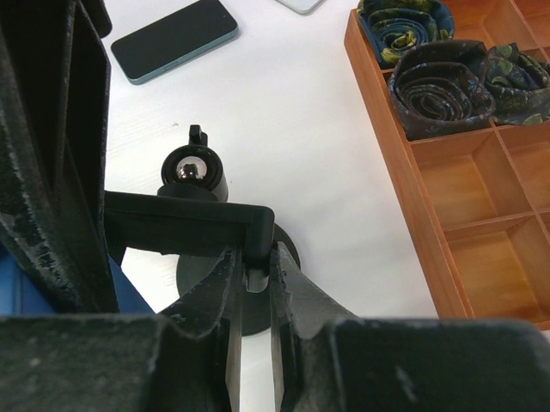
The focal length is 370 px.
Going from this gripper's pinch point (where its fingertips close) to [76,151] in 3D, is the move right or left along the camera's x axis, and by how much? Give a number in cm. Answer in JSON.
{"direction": "left", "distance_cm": 4.6}

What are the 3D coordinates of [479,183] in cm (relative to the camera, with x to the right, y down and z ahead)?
(20.2, -2.3, 37.5)

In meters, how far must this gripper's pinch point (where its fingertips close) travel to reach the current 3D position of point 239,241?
0.009

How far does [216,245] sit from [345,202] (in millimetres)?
239

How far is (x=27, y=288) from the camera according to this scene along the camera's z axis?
0.070 metres

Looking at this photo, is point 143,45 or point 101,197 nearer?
point 101,197

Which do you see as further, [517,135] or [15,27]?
[517,135]

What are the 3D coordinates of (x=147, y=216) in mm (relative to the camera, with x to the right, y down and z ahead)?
(-48, 4, 138)

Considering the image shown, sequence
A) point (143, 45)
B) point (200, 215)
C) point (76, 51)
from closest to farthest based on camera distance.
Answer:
point (76, 51) → point (200, 215) → point (143, 45)

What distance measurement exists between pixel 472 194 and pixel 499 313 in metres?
0.113

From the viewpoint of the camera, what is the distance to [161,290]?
1.109 feet

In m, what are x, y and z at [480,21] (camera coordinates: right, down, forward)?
(0.243, -0.219, 0.446)

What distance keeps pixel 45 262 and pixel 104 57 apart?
6.4cm

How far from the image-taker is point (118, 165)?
386 mm

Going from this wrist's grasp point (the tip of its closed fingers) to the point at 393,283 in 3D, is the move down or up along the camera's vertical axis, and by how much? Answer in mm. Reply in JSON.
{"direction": "down", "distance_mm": 54}

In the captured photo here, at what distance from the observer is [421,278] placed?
34.4 centimetres

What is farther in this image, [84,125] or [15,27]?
[84,125]

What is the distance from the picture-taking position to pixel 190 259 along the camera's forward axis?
0.336m

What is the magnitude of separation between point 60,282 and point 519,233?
1.218 feet

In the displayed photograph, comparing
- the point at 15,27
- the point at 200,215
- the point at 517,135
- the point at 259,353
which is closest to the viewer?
the point at 15,27

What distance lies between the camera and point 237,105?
1.355 feet

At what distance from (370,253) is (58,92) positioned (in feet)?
1.027

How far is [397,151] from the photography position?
35.4 cm

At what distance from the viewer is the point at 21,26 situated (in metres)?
0.076

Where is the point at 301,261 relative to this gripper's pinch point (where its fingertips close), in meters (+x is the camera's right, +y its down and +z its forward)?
(0.031, 0.034, 0.199)

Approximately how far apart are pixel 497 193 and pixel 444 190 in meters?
0.045

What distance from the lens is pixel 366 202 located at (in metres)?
0.371
